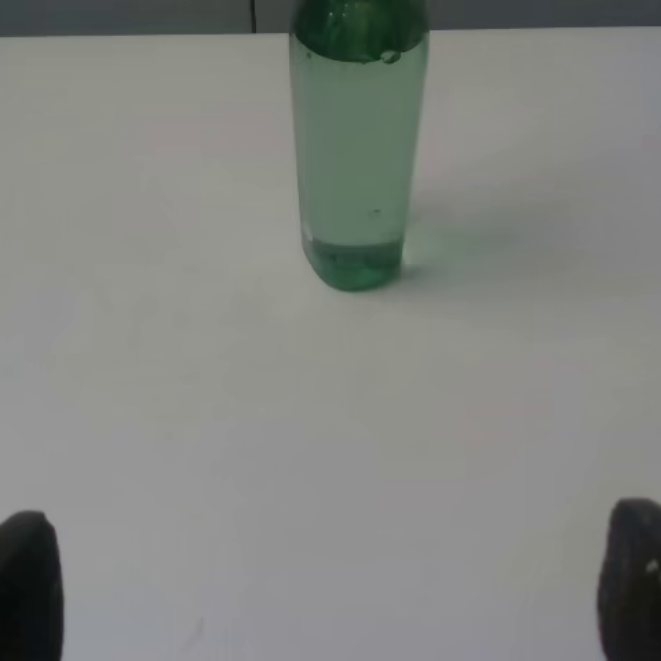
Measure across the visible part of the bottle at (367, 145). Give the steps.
Real size ~ 6.3 cm
Opposite edges: (295, 145), (416, 145)
Size in the image = 416 - 295 = 121 px
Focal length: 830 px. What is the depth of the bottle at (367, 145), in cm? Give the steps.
Depth = focal length * real size / size in the image = 830 * 6.3 / 121 = 43.2 cm
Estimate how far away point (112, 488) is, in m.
0.420
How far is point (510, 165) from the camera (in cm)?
57.3
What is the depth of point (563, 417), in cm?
44.9
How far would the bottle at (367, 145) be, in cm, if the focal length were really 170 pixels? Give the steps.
Depth = focal length * real size / size in the image = 170 * 6.3 / 121 = 8.9 cm
